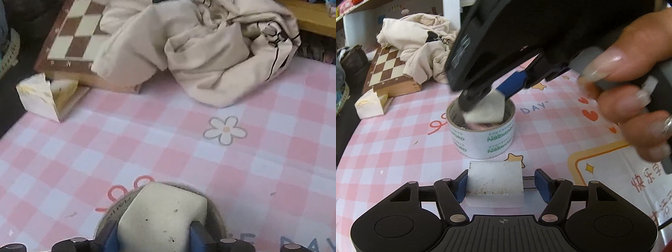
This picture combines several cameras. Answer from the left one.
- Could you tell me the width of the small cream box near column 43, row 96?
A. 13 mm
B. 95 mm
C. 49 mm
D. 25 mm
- C.
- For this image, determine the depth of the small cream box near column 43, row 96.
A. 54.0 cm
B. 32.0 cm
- B.
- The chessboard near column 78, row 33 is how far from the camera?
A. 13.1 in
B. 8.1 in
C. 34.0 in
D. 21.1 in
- A.
